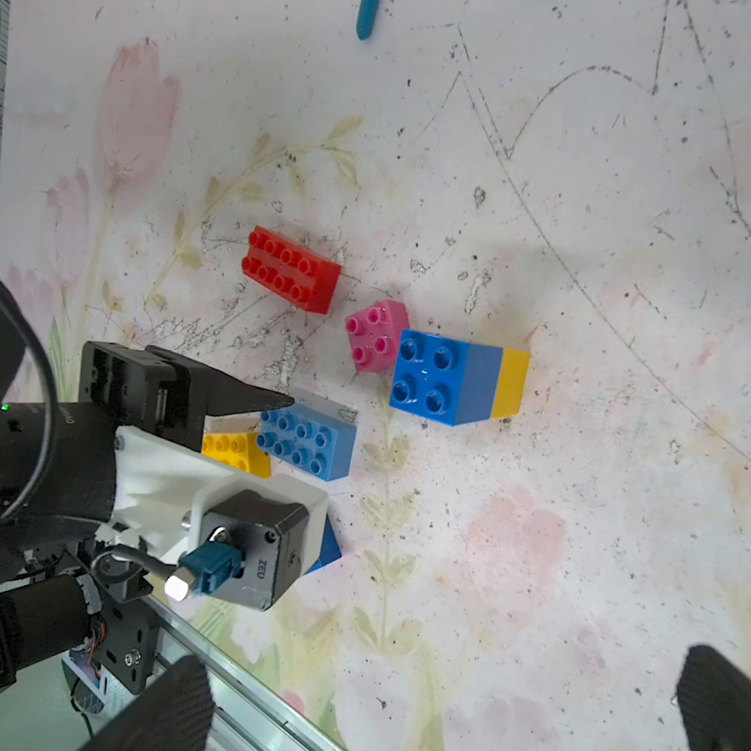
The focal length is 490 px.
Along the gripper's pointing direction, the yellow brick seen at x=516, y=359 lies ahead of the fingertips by 160 millimetres.
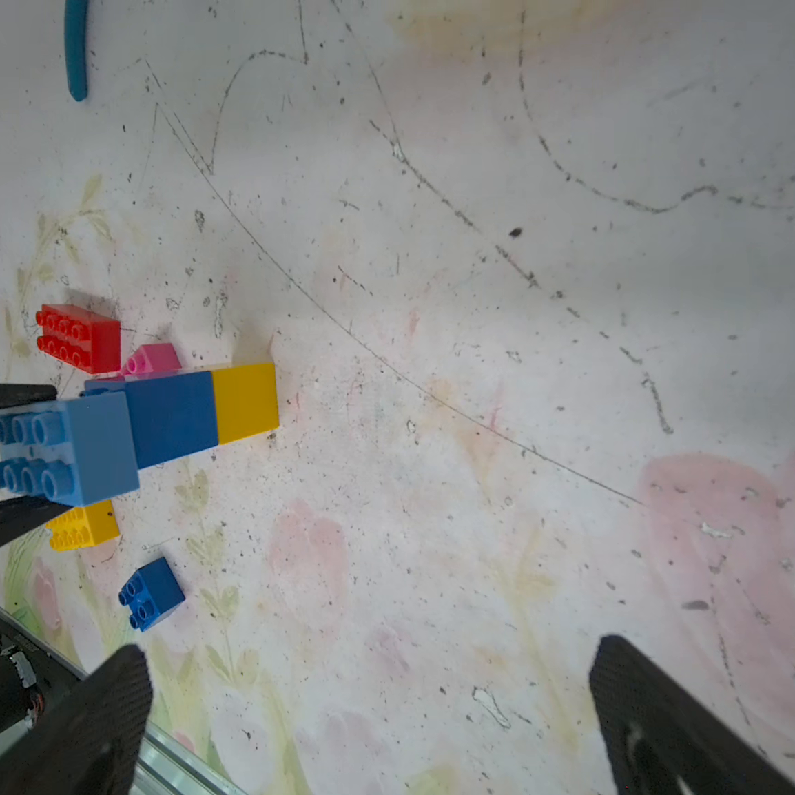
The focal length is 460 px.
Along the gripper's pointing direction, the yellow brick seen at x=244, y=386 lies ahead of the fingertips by 135 millimetres.
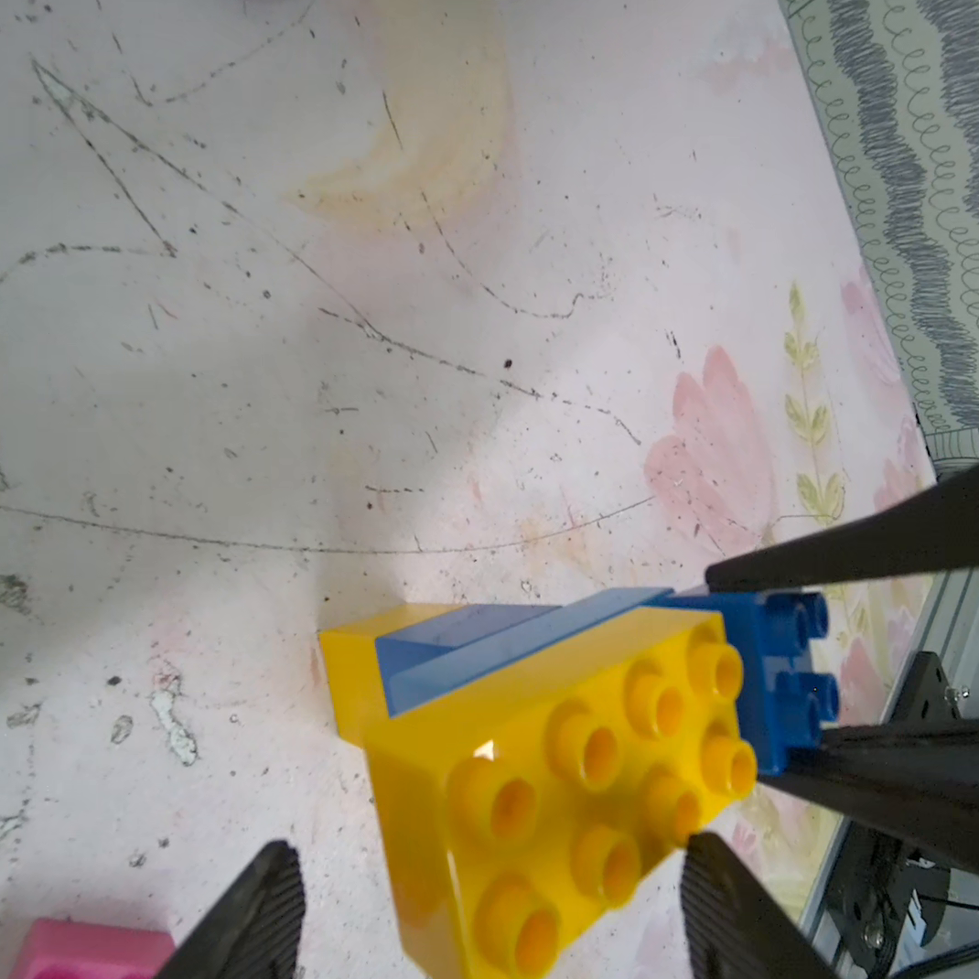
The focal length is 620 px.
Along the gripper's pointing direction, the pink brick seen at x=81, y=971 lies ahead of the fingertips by 14 millimetres.
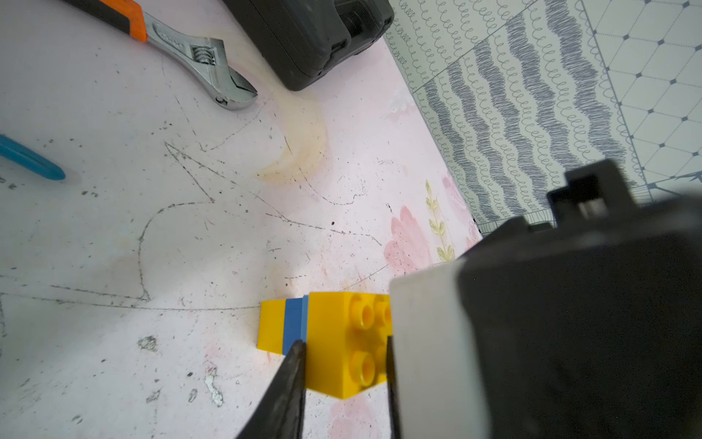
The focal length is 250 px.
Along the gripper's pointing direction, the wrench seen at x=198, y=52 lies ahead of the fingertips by 171 millimetres.
